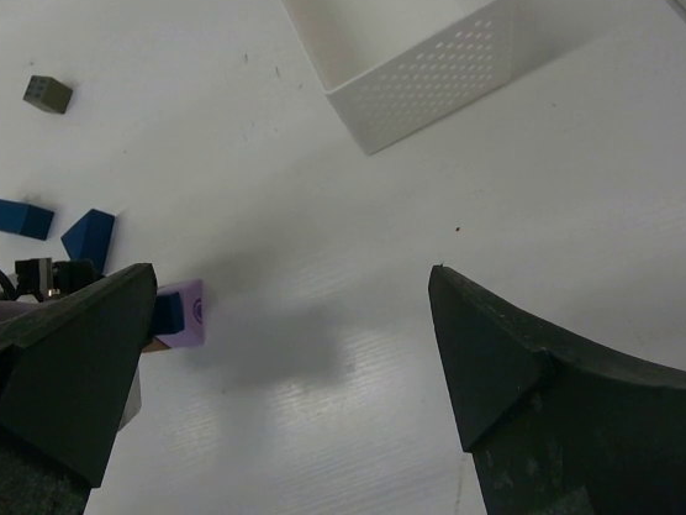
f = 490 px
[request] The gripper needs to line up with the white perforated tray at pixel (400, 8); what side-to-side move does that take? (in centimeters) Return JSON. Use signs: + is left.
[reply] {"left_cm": -7.8}
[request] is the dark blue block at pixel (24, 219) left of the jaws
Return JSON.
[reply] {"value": true}
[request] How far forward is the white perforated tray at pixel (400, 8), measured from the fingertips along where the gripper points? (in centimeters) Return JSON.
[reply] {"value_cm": 29.8}
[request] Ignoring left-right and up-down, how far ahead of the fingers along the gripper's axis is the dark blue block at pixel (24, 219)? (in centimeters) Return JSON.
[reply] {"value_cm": 20.0}
